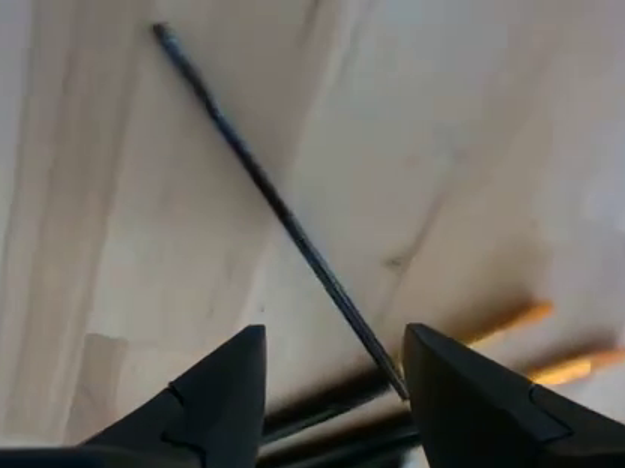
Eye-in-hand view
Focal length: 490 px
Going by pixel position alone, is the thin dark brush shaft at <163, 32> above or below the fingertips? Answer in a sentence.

In the image, the thin dark brush shaft at <163, 32> is above the fingertips.

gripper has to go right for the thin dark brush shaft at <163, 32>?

no

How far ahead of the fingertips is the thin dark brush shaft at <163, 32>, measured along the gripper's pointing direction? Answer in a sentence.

It's 3.2 centimeters.

